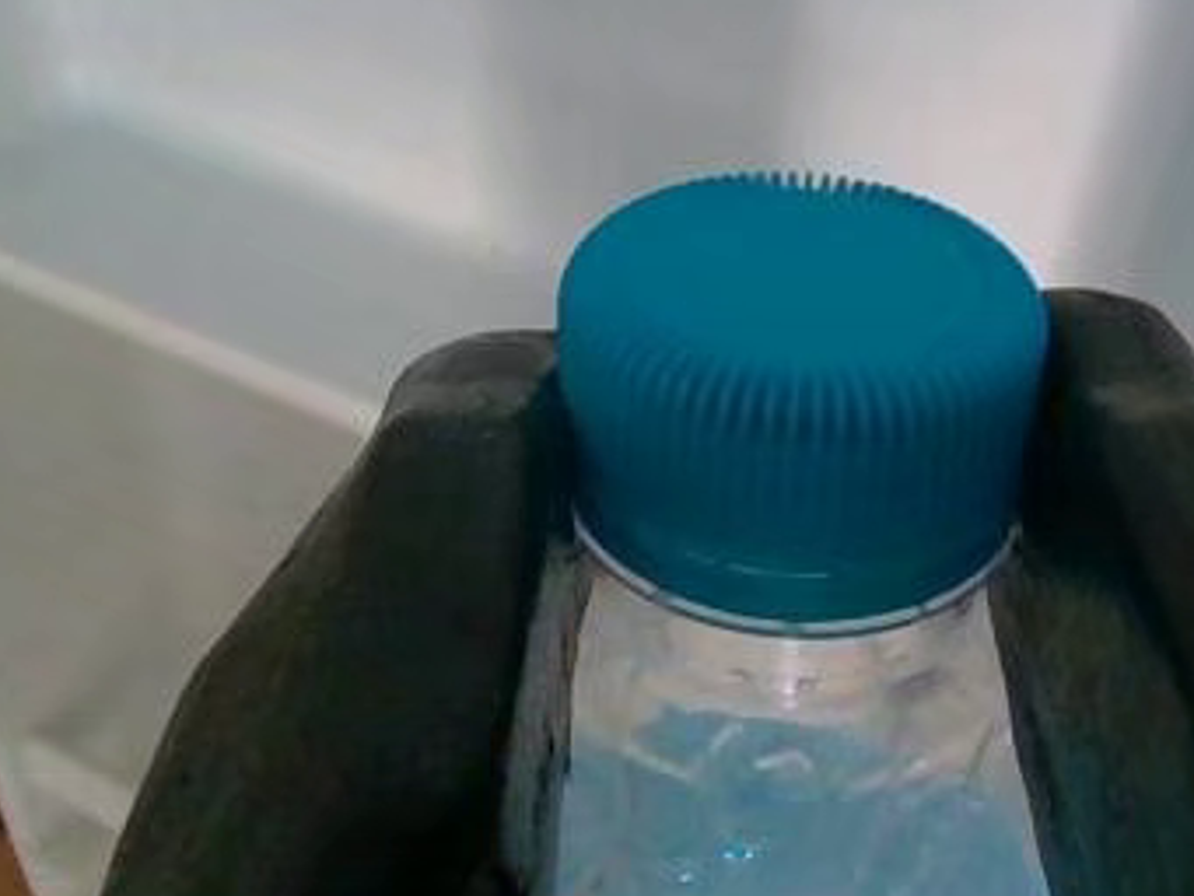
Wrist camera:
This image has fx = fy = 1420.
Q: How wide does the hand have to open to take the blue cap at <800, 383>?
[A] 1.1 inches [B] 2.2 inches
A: A
